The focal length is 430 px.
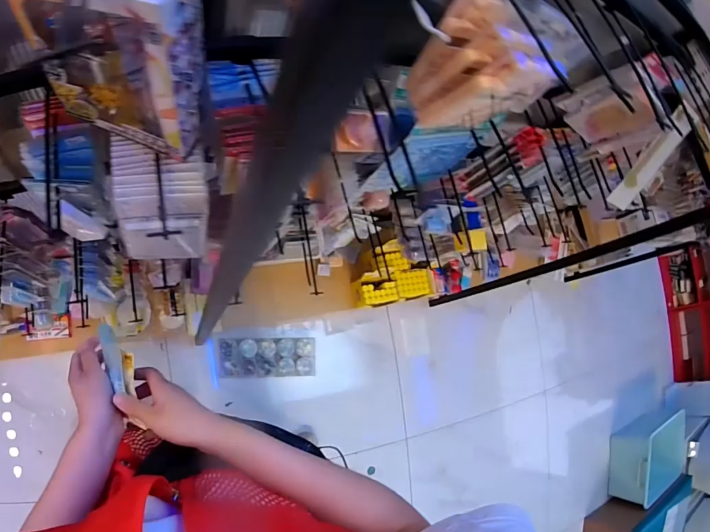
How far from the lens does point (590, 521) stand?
1695 mm

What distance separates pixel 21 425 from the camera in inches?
86.65

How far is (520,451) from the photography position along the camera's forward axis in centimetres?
164.8

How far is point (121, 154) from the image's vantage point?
1.216 feet

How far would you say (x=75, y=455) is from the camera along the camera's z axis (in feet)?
1.018

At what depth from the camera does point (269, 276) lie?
132.6cm

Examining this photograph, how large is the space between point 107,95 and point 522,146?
23.36 inches

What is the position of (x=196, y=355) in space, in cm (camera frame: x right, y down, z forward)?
(-47.6, 27.2, 120.2)

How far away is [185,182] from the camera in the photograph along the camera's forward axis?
0.396 m

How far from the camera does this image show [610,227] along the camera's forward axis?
904mm

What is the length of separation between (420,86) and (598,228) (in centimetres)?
73.6

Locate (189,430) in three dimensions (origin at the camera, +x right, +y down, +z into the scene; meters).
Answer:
(-0.151, 0.156, 0.356)

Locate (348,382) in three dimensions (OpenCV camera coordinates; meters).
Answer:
(-0.019, 0.513, 1.846)

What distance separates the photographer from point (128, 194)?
371 millimetres
